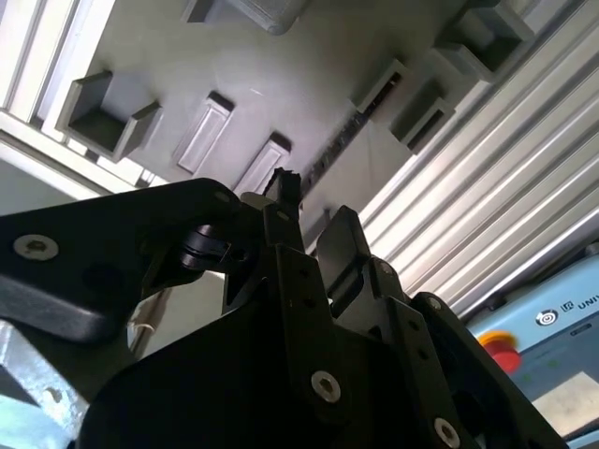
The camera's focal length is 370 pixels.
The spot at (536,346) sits 33 centimeters from the camera.
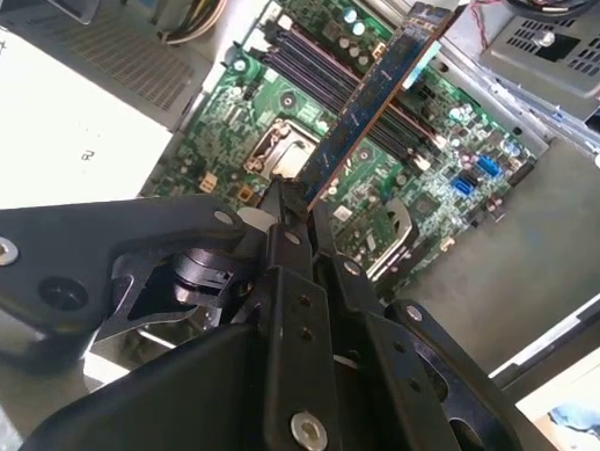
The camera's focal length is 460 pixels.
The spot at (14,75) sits 19 centimeters from the camera.
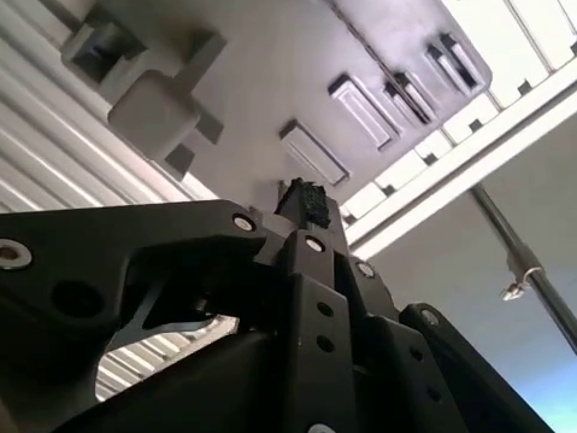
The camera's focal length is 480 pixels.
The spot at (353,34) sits 31 centimeters from the camera.
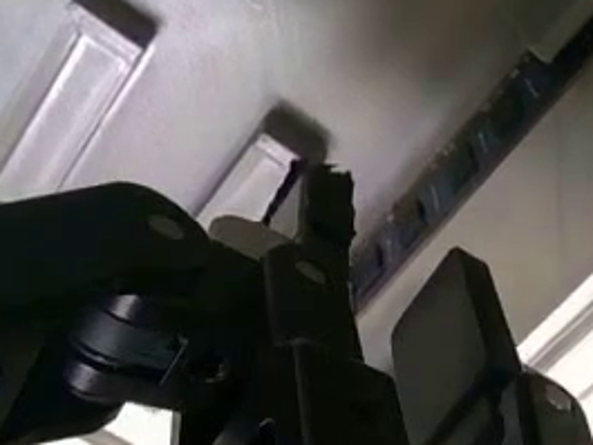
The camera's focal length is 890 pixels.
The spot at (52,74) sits 19 centimeters from the camera.
